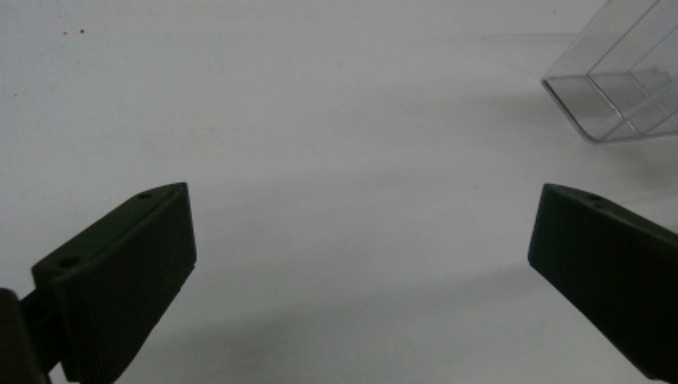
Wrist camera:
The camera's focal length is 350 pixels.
Is the box at pixel (x=621, y=88) nearer than 10cm to the camera or not? Yes or no? No
I want to know how far the point at (x=154, y=133) is from the camera. (Unit: centimetres) 16.1cm
Find the depth of the point at (x=298, y=125). (Unit: centimetres) 18.0cm
Find the distance between the point at (x=117, y=216) and the camera. (Unit: centimetres) 7.3cm
How far from the camera would you say the point at (x=183, y=228) is in centimetres? 8.7cm
how far away is the point at (x=147, y=50) from the camera in this shot
(Unit: centimetres) 18.8cm
